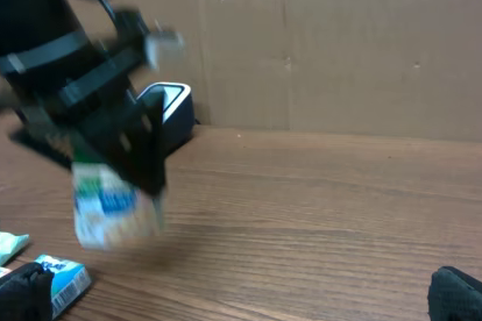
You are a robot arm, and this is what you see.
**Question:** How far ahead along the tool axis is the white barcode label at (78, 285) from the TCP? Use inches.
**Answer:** About 7.1in.

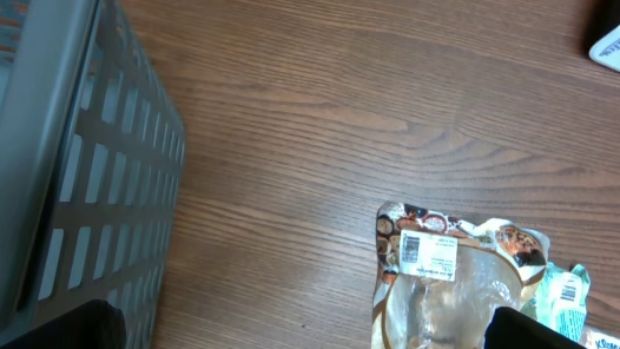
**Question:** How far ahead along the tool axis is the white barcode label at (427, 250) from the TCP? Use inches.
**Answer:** About 8.3in.

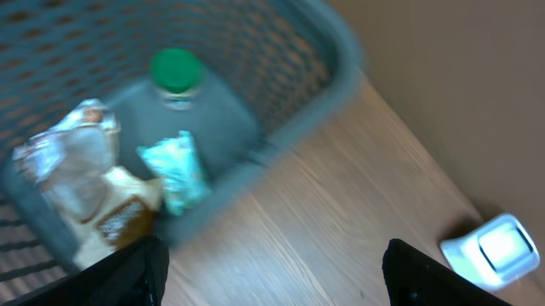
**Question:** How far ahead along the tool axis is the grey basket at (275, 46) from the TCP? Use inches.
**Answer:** About 12.1in.

